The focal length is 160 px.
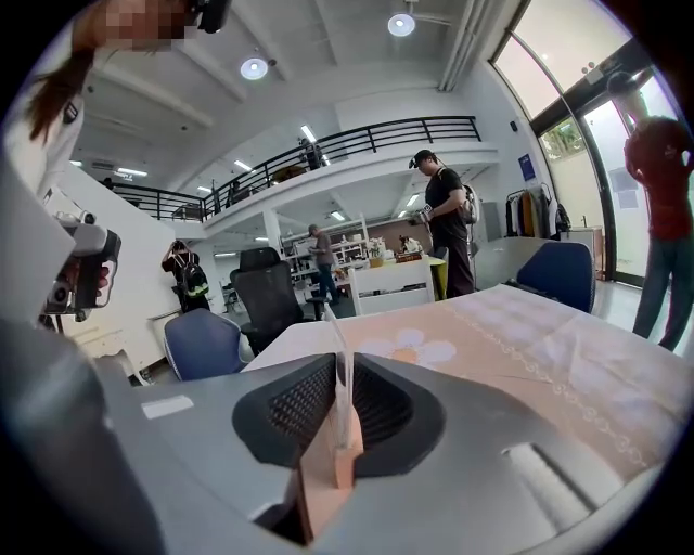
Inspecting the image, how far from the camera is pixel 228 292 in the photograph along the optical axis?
20.069 ft

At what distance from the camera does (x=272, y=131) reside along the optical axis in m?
4.401

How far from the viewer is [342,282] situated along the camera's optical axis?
379.2 cm

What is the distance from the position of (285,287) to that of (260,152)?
7.054 m

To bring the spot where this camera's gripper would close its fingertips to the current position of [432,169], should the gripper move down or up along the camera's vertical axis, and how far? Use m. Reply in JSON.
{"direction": "up", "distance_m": 1.105}

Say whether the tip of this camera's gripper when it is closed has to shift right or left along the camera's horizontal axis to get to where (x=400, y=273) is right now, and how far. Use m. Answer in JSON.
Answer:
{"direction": "right", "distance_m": 0.255}

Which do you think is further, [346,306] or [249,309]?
[346,306]

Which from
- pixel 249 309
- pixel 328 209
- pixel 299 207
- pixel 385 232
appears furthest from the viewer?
pixel 385 232

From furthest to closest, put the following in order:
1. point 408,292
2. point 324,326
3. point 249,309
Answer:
point 249,309, point 408,292, point 324,326

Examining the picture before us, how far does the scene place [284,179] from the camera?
12.736 feet

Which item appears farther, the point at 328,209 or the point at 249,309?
the point at 328,209

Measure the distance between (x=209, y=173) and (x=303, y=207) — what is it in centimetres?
512.1

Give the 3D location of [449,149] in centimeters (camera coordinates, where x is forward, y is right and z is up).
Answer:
(250.5, 211.3, 254.6)

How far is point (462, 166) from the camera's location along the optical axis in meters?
2.743

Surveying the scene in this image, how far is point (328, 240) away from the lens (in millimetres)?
3124

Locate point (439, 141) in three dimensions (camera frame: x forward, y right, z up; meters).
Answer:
(2.791, 2.135, 3.009)

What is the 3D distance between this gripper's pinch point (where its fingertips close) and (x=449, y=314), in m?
0.369

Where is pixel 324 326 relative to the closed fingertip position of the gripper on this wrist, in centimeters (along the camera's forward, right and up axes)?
(37.1, -5.4, -10.4)

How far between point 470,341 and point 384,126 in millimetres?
4376

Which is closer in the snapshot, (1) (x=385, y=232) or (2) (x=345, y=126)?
(2) (x=345, y=126)

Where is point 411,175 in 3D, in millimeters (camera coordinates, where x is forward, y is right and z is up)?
(3237, 1505, 2257)

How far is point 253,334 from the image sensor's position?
89.3 cm

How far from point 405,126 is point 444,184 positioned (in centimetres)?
301.8

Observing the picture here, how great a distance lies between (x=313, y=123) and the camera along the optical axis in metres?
4.356

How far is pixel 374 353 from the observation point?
29.4 cm

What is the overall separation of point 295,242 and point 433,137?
13.270ft

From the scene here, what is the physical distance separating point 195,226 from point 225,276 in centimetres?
323.1
